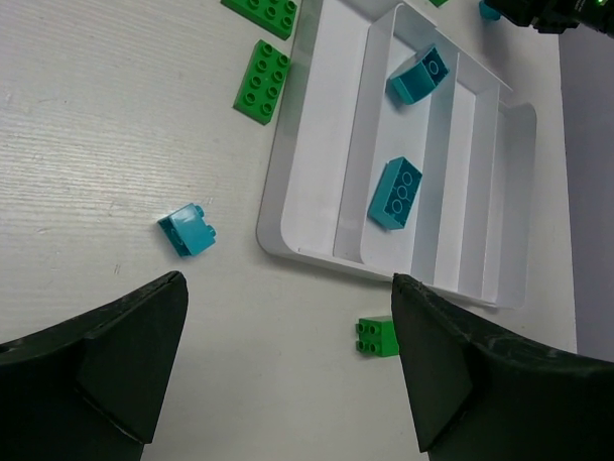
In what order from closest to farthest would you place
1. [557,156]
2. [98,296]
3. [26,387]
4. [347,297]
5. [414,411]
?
[26,387] < [414,411] < [98,296] < [347,297] < [557,156]

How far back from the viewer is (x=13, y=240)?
0.235 meters

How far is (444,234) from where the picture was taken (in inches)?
17.61

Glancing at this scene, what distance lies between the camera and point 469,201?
0.471m

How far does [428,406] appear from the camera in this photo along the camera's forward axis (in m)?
0.104

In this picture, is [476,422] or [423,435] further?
[423,435]

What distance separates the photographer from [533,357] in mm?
71

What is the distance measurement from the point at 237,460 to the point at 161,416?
72mm

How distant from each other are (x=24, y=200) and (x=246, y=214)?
0.149 metres

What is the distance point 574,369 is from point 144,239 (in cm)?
26.8

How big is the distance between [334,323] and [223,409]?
0.120m

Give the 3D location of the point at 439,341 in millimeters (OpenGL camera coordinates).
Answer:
(32, -27, -96)

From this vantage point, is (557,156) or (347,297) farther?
(557,156)

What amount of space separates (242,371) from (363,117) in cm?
25.0

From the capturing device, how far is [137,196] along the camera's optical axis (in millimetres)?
276

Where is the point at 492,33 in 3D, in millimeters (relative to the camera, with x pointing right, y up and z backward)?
(253, 268, -543)

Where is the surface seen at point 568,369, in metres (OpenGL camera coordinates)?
(0.038, -0.020, -0.057)

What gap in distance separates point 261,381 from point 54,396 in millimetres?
262

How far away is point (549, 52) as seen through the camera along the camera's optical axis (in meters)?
0.630

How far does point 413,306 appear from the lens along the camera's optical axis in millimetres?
119

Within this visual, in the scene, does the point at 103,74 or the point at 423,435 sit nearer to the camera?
the point at 423,435

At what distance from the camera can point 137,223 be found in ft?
0.900

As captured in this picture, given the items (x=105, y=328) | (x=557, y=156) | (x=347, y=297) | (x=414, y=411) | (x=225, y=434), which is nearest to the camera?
(x=105, y=328)
